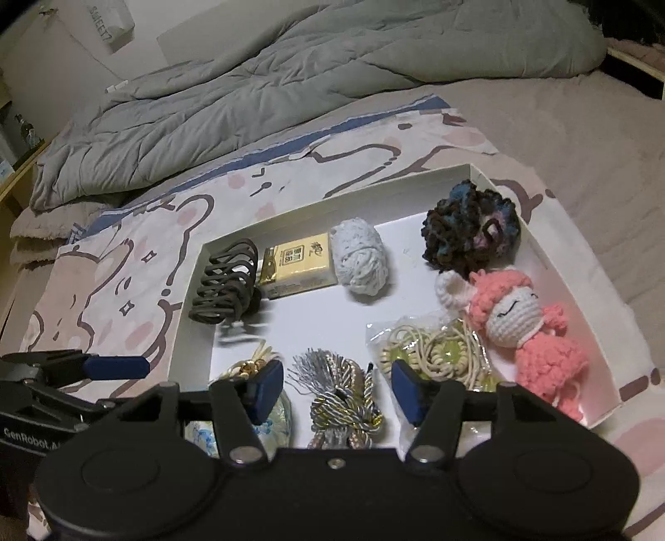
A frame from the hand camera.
Out of the spot at pixel (224, 159) and the spot at pixel (139, 78), the one further from the camera is the spot at pixel (139, 78).
The spot at pixel (530, 115) appears at a camera distance of 43.0 cm.
Measured from the camera, the spot at pixel (183, 51) is 81.2 cm away.
Measured from the camera, the spot at pixel (277, 145) is 57.1 cm away.
From where the picture was taken, the spot at pixel (331, 378) is about 20.2 cm away.
The z-distance from the camera to the spot at pixel (599, 215) is 27.3 cm.
